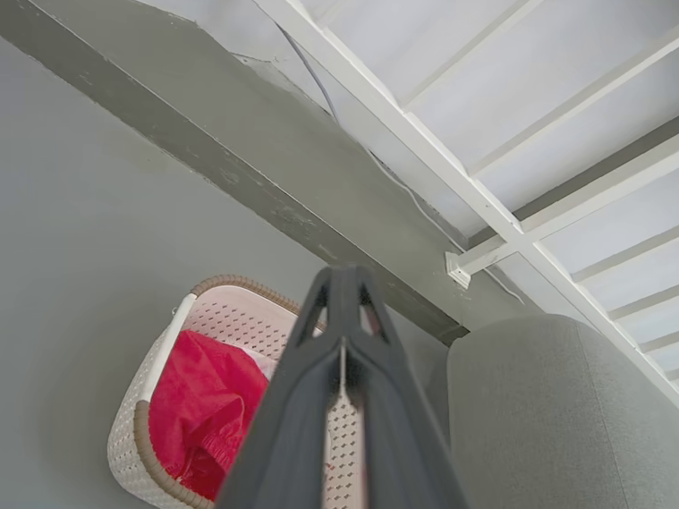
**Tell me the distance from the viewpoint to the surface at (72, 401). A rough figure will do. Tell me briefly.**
43 cm.

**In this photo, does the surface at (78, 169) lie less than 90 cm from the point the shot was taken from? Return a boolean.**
True

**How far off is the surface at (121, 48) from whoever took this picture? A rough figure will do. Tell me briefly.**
The surface at (121, 48) sits about 62 cm away.

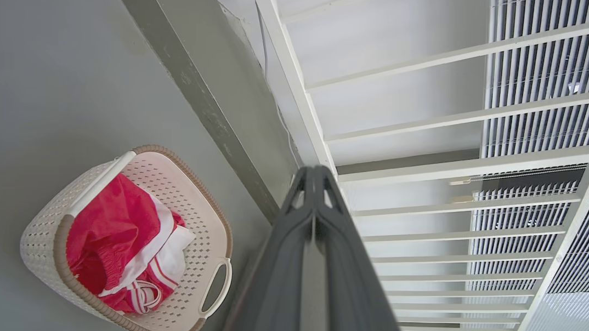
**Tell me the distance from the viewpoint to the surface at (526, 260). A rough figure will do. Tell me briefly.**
113 cm.

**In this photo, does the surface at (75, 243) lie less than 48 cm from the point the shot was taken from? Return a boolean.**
True

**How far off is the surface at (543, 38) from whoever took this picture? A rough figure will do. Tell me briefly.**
The surface at (543, 38) sits about 56 cm away.

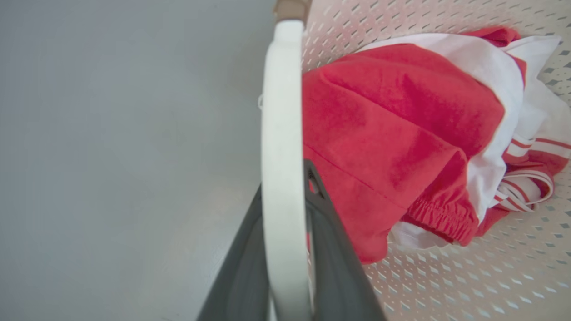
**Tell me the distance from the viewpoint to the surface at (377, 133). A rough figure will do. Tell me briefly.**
14 cm.

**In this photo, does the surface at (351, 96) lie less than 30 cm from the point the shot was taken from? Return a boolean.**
True

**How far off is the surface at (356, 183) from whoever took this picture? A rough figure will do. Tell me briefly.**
The surface at (356, 183) sits about 13 cm away.

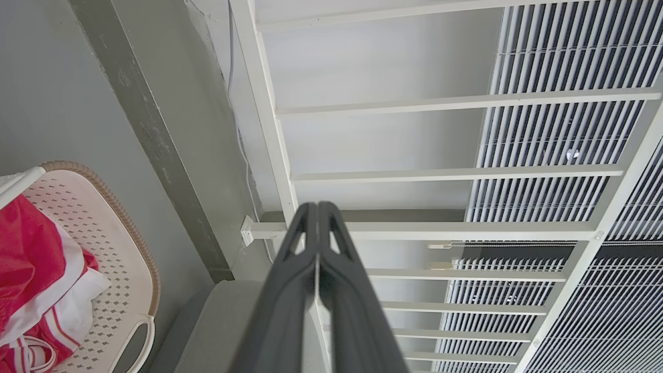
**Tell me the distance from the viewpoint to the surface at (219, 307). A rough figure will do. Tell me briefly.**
69 cm.

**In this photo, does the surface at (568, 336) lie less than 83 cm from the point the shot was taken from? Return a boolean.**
False

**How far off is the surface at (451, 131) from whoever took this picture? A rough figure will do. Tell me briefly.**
The surface at (451, 131) sits about 101 cm away.

